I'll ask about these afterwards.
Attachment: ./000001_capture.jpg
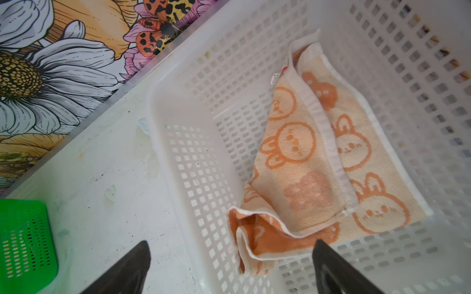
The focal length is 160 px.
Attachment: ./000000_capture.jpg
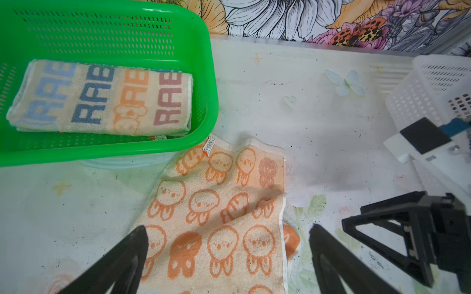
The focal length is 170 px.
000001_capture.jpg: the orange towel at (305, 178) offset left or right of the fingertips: Right by 3.6 inches.
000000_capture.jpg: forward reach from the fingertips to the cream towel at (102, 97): 8.9 inches.
